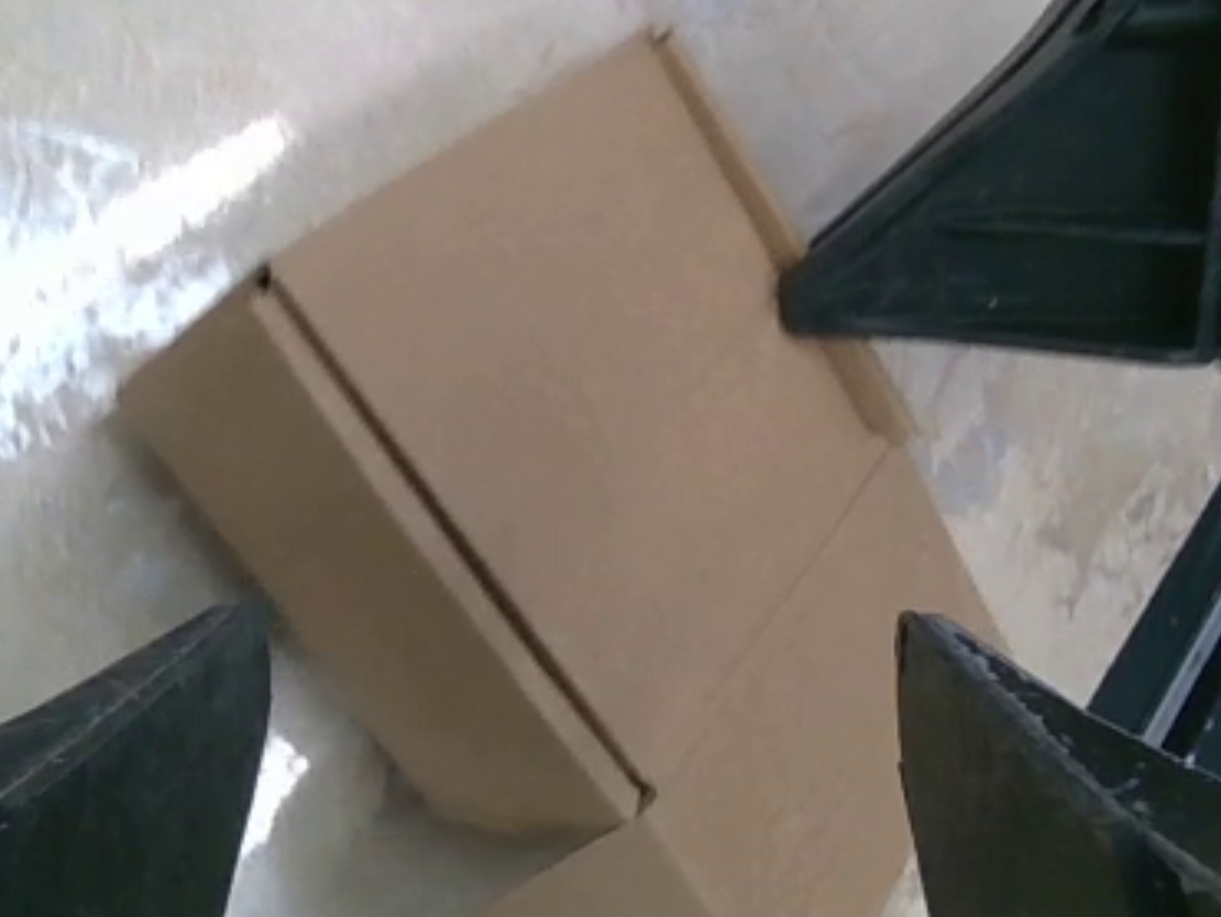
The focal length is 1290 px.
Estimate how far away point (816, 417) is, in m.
0.259
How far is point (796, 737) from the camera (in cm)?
22.5
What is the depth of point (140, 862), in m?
0.108
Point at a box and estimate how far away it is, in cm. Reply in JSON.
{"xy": [602, 536], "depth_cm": 21.6}
